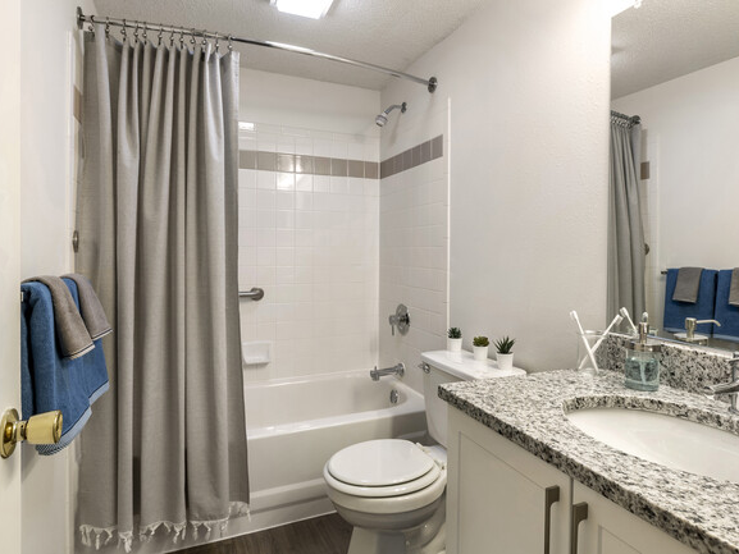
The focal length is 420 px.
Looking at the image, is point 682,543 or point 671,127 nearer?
point 682,543

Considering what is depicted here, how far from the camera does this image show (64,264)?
5.01ft

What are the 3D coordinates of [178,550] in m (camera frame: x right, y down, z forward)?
(-0.83, 1.19, 1.84)

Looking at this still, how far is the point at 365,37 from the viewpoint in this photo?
2.18 m

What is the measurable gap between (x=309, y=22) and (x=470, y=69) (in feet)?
2.68

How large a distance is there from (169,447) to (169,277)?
0.69 metres

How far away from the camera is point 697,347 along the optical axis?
104 cm

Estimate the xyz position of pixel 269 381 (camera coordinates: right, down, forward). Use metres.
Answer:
(-0.63, 0.67, 2.69)

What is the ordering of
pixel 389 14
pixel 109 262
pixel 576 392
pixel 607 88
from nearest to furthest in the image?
pixel 576 392
pixel 607 88
pixel 109 262
pixel 389 14

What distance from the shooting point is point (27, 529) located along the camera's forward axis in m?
1.13

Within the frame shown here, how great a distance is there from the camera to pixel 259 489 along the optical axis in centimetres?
195

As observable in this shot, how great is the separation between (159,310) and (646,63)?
6.11 feet

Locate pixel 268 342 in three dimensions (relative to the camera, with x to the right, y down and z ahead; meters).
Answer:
(-0.65, 0.42, 2.70)

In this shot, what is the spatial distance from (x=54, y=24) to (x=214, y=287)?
3.31 ft

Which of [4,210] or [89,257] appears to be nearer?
[4,210]

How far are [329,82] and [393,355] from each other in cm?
185

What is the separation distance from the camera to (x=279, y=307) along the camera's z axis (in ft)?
8.93

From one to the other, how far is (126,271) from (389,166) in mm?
1742

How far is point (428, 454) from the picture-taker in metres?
1.65

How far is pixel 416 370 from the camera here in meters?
2.45

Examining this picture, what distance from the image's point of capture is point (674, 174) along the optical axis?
43.3 inches

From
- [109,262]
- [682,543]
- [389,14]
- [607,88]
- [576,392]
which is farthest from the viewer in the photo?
[389,14]
